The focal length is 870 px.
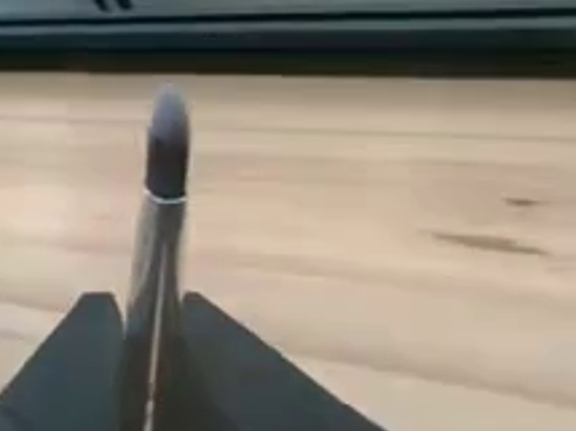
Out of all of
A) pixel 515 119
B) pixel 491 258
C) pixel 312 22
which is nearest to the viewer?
pixel 491 258

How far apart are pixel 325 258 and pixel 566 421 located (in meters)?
0.077

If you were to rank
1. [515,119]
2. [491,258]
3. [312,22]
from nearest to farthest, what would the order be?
[491,258] < [515,119] < [312,22]

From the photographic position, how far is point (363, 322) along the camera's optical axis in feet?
0.813

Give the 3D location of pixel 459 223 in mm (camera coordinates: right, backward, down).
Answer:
(47, -273, 2)

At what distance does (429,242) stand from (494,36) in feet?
0.302

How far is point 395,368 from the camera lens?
23.5 centimetres

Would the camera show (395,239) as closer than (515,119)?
Yes

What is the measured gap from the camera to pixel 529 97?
31.7cm

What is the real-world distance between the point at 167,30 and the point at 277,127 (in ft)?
0.234

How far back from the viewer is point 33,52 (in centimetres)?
37.6

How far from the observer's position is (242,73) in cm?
35.2

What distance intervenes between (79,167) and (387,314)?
0.128 m

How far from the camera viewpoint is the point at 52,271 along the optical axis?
0.274 meters

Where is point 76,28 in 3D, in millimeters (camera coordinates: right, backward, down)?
(-91, -368, -82)

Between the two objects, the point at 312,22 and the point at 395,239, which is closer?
the point at 395,239

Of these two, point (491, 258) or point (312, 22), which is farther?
point (312, 22)

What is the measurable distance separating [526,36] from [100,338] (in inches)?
10.33

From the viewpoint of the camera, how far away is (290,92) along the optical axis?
1.104 ft

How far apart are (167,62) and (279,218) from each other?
0.109 metres

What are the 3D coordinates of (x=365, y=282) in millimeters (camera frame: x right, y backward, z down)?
(20, -259, 19)

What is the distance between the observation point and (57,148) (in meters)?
0.326

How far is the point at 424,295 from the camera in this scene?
25.4 centimetres
